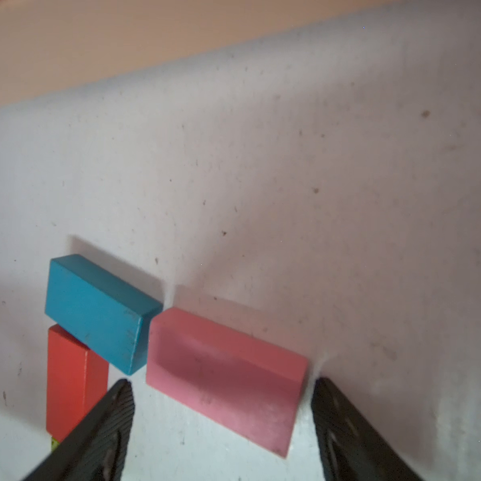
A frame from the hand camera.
* **the blue block at 94,308 lateral side relative to the gripper:** Left.
* **move to the pink block at 225,375 in tool frame:** 0.1 cm left, then 0.3 cm up, then 0.5 cm forward.
* **TCP approach distance the blue block at 94,308:** 3.5 cm.
* **EE-frame vertical error the blue block at 94,308:** 0.6 cm up.
